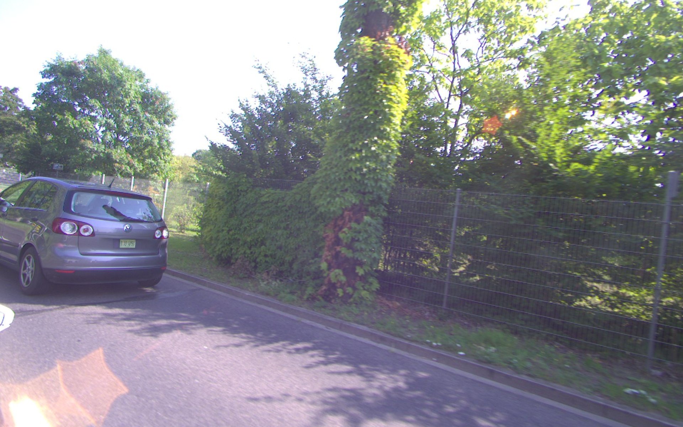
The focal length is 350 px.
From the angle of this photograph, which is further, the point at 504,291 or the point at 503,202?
the point at 504,291

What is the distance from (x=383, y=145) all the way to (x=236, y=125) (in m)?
4.29

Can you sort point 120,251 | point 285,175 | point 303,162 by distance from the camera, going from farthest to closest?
point 303,162
point 285,175
point 120,251

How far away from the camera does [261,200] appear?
754 centimetres

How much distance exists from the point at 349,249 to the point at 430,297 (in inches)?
88.3

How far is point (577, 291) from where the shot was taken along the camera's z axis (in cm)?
508

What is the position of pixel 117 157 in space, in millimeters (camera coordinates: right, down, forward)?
(-11141, -3138, 17375)

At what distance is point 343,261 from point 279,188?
2887 millimetres

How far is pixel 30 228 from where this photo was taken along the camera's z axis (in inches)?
184

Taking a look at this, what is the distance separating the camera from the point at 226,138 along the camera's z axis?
8213 mm

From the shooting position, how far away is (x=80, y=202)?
14.7ft

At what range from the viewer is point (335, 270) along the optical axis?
567 cm

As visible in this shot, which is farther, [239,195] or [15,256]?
[239,195]

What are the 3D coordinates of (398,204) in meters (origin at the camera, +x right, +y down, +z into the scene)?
(1.13, -0.36, 7.19)

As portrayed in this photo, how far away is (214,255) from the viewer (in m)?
8.55

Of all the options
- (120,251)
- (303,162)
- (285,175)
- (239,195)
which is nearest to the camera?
(120,251)

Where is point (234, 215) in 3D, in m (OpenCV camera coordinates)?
(-2.50, -0.16, 8.07)

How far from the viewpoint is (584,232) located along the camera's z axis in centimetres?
487

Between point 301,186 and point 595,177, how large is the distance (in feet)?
16.0

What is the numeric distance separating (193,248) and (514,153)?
354 inches

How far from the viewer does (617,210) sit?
5.12m

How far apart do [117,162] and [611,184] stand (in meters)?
20.1

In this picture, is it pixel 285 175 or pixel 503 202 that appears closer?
pixel 503 202
